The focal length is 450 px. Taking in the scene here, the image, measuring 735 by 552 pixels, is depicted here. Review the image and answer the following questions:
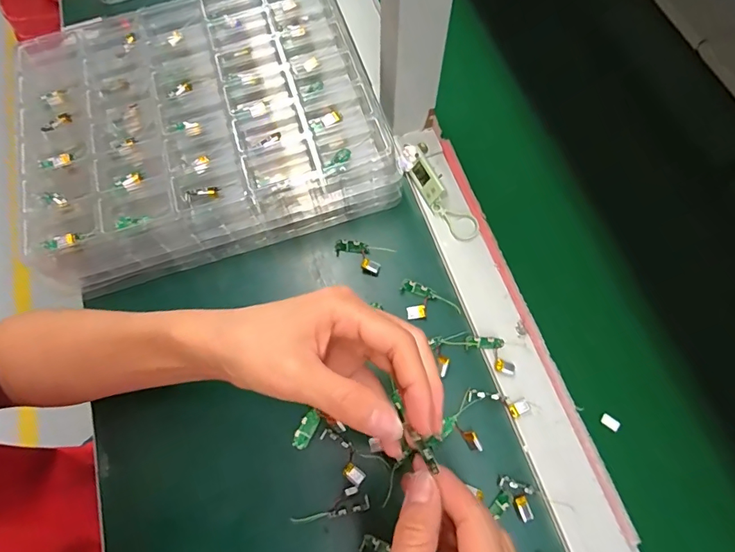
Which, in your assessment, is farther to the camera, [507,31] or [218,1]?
[507,31]

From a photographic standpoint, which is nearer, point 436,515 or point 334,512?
point 436,515

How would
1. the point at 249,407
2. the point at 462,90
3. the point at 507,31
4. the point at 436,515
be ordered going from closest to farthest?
the point at 436,515 < the point at 249,407 < the point at 507,31 < the point at 462,90

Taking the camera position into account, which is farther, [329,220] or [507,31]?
[507,31]

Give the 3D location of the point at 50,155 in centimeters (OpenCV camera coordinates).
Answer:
(-26.9, -10.2, 38.0)

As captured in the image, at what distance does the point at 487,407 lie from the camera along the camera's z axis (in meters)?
0.334

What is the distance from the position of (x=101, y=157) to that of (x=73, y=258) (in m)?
0.088

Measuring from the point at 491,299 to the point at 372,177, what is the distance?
140 millimetres

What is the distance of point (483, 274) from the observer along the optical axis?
37.6 centimetres

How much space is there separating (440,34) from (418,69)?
3.3cm

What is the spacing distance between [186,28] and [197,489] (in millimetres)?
402

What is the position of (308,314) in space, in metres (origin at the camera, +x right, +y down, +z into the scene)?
(-0.030, 0.020, 0.229)

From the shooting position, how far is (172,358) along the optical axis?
254mm

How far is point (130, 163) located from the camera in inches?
14.86

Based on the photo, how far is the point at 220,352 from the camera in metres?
0.227

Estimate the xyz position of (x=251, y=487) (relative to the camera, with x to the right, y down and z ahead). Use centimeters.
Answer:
(-8.4, 15.4, 32.5)

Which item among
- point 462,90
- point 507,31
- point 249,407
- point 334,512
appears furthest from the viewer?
point 462,90

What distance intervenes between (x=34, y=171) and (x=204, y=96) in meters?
0.153

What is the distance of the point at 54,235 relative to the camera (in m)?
0.359

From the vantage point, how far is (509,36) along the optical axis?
833 mm

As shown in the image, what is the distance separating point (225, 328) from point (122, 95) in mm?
290

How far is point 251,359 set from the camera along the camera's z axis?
0.723ft

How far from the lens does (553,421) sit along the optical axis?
33.2 centimetres
